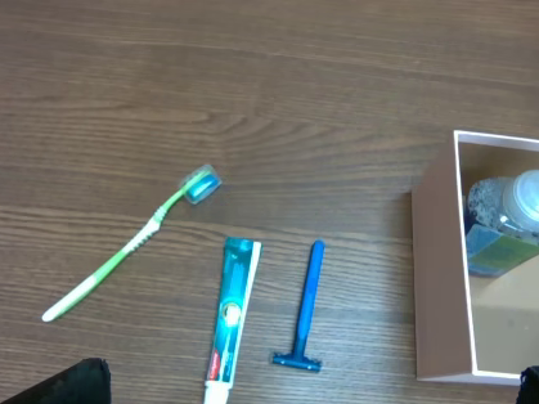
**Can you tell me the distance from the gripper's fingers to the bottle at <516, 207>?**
25.1 cm

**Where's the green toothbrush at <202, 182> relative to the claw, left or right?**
left

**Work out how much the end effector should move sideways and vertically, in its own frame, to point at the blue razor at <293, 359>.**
1.8 cm left, 17.0 cm down

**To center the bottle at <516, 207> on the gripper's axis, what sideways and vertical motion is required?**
14.2 cm right, 4.2 cm down

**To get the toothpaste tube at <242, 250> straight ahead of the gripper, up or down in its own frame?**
down

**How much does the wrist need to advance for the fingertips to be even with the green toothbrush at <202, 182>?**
29.7 cm

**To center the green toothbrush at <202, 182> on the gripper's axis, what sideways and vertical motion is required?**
10.6 cm left, 5.6 cm down

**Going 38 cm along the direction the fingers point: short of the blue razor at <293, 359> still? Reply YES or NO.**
NO

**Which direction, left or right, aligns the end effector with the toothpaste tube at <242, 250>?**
left

